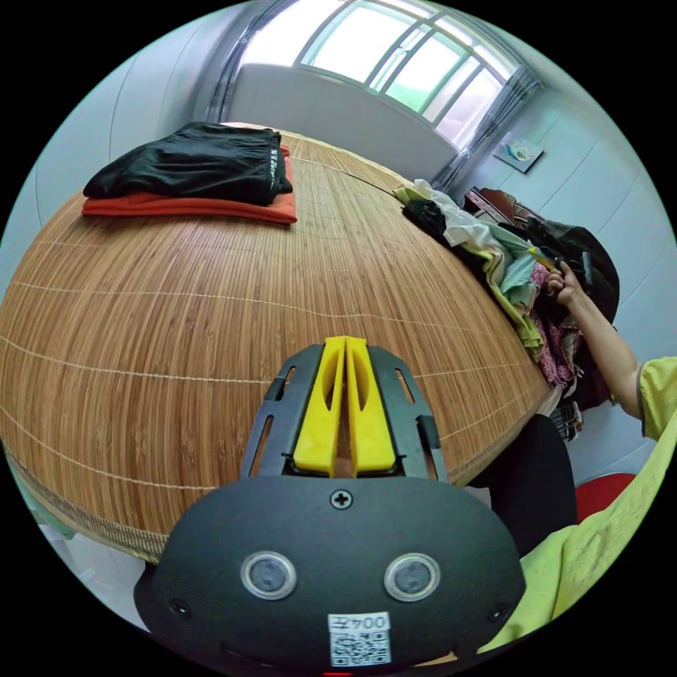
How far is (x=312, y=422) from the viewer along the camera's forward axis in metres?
0.074

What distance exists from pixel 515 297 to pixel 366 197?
21.71 inches

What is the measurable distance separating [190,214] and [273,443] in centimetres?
29.4

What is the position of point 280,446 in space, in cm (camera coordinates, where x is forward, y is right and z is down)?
(6.5, -2.2, 3.7)

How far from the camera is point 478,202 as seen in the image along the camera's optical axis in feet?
4.972

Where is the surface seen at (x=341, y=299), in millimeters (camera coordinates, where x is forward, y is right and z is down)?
(215, 2, -50)

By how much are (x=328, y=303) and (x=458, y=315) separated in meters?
0.262

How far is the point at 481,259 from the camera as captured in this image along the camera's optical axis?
1.605ft

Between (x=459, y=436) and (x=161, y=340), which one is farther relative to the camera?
(x=459, y=436)

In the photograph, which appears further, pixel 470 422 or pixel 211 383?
pixel 470 422

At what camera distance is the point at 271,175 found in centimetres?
21.5

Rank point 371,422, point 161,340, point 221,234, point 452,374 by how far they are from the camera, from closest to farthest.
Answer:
point 371,422
point 161,340
point 221,234
point 452,374

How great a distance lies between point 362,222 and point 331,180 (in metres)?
0.225

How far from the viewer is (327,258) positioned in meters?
0.244

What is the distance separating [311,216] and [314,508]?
1.174ft

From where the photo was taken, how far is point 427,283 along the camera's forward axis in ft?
1.079

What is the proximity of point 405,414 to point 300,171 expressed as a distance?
59.2 centimetres

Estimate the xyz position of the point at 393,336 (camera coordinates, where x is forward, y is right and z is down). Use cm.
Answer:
(22.2, 6.2, -1.0)

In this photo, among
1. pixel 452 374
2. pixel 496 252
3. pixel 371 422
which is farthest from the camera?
pixel 496 252

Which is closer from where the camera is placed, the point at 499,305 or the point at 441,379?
the point at 441,379

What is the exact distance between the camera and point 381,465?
2.38 inches

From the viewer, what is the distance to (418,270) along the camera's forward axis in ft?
1.122

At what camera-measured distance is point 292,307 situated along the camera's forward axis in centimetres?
18.1
